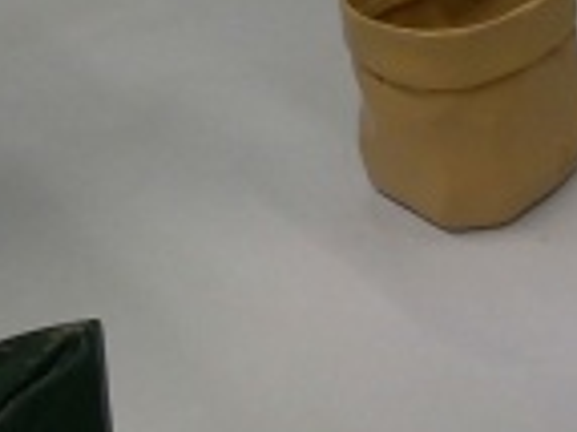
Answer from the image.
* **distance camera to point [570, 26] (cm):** 27.9
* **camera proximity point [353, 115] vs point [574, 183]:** point [574, 183]
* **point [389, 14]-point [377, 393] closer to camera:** point [377, 393]
